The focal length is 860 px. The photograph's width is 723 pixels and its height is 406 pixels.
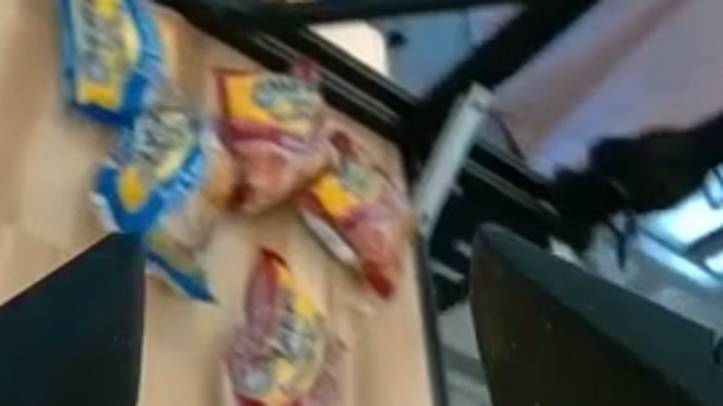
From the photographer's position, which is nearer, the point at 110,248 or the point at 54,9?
the point at 110,248

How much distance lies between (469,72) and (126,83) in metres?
0.36

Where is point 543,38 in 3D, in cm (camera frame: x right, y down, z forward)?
(16.2, -15.2, 80.8)

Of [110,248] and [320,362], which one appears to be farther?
[320,362]

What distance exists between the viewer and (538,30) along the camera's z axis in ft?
2.64

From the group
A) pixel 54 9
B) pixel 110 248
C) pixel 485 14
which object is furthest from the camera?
pixel 485 14

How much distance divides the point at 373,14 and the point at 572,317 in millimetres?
722

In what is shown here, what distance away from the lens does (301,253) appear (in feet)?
2.26

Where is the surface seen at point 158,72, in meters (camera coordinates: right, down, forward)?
(-0.154, -0.098, 0.627)

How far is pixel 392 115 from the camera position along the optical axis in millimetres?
892

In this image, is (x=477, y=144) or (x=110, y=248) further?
(x=477, y=144)

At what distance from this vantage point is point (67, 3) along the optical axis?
24.38 inches

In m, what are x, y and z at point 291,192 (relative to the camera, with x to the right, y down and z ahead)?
(-0.058, -0.009, 0.678)

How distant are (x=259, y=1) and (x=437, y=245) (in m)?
0.36

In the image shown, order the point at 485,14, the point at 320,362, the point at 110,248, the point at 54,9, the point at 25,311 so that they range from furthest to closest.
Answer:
1. the point at 485,14
2. the point at 54,9
3. the point at 320,362
4. the point at 110,248
5. the point at 25,311

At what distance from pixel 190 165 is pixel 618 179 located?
0.56m

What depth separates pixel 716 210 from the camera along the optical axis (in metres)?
3.87

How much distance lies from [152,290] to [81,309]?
0.50 m

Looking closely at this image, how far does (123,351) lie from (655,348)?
5.1 cm

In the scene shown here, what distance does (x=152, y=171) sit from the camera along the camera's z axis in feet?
1.77

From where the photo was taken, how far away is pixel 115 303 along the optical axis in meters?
0.09

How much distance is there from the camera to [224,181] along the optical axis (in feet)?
1.98

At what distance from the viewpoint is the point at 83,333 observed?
0.07m
